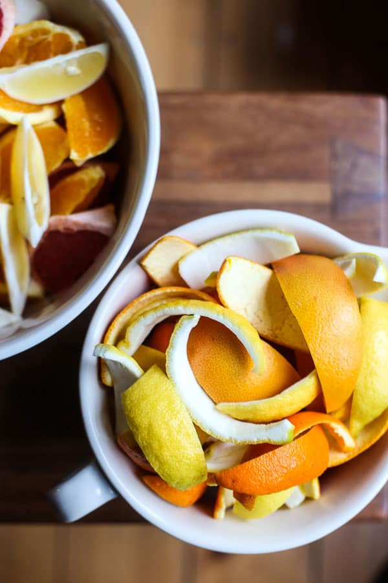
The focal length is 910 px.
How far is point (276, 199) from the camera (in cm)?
75.8
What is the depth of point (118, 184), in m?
0.668
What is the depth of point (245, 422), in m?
0.624
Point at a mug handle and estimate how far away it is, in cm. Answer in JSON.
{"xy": [81, 493], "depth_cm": 62.5}
